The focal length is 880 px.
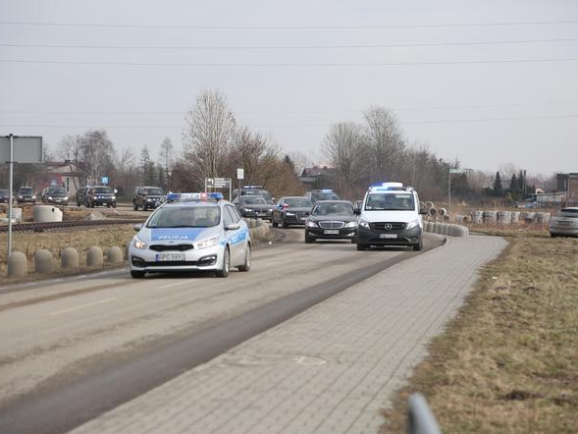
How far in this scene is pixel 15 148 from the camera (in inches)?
801

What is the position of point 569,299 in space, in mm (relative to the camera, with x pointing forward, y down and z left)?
(14352, 1354, -4582)

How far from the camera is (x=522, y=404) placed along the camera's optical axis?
6.61 metres

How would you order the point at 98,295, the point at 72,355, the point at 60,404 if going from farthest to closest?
1. the point at 98,295
2. the point at 72,355
3. the point at 60,404

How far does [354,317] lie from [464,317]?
4.74 feet

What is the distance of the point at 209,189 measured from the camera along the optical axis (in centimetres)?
6193

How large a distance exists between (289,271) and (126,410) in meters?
13.4

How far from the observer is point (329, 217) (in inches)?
1290

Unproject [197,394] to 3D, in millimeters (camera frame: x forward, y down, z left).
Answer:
(6819, 1366, 704)

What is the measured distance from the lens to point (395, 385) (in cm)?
720

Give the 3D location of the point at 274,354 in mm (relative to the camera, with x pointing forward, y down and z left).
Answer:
(8604, 1343, 143)

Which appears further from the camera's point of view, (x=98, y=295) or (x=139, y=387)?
(x=98, y=295)

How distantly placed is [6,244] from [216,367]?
22.7 m

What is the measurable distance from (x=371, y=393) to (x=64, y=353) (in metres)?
3.53

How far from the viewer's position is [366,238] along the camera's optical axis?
91.5ft

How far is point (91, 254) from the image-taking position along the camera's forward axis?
2224 centimetres

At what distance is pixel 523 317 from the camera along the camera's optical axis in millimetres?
11941

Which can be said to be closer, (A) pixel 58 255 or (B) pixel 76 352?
(B) pixel 76 352

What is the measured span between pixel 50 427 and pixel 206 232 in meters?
11.9

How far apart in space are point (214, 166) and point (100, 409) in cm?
5154

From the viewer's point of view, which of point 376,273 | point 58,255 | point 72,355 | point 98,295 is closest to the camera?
point 72,355

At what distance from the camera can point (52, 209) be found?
2043 inches

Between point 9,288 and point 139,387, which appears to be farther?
point 9,288
